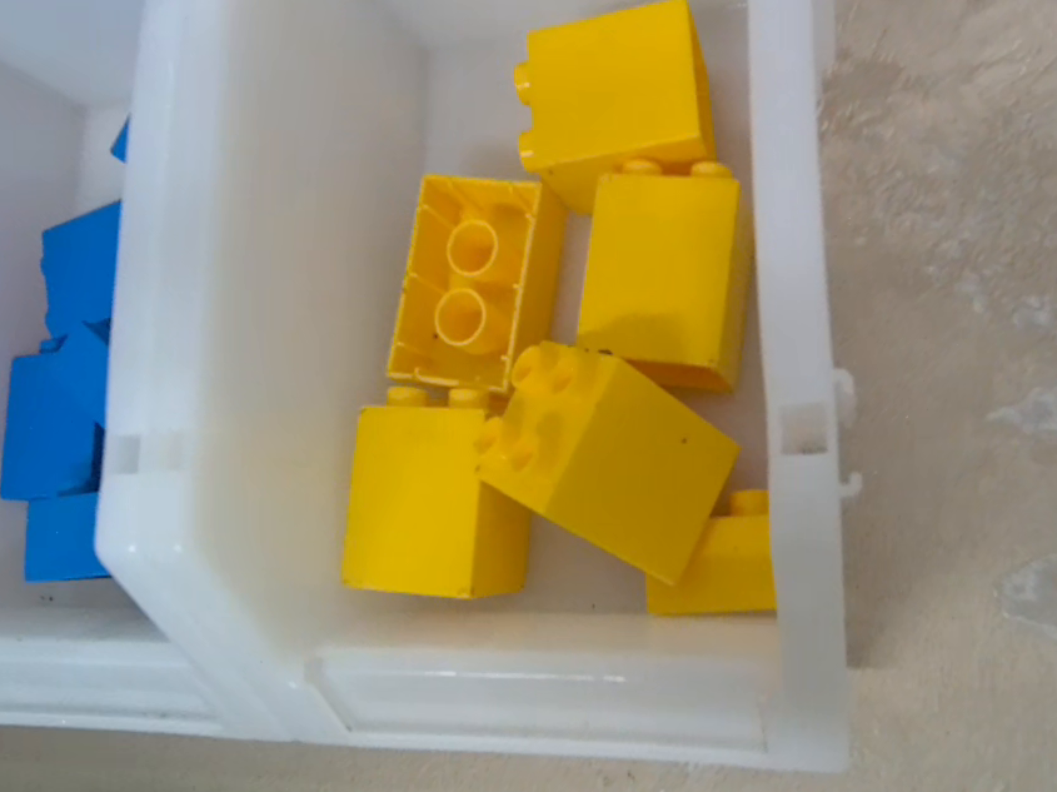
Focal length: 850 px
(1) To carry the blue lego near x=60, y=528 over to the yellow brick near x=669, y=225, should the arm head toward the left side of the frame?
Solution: no
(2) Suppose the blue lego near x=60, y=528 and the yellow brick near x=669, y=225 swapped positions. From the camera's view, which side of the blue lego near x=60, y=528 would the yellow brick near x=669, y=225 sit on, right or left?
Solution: left
